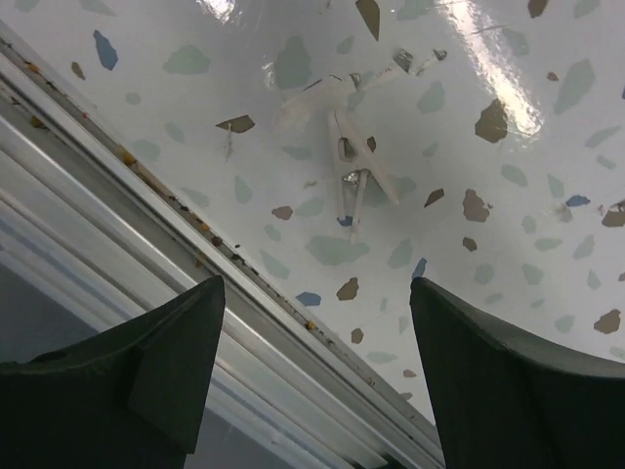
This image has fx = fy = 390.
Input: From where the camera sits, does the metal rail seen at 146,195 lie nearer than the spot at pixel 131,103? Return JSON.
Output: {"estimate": false}
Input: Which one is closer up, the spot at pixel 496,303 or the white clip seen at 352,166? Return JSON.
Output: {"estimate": "white clip seen at 352,166"}
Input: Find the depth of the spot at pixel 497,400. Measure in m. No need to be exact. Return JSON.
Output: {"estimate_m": 0.08}
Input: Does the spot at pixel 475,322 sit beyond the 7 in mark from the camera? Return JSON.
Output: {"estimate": false}
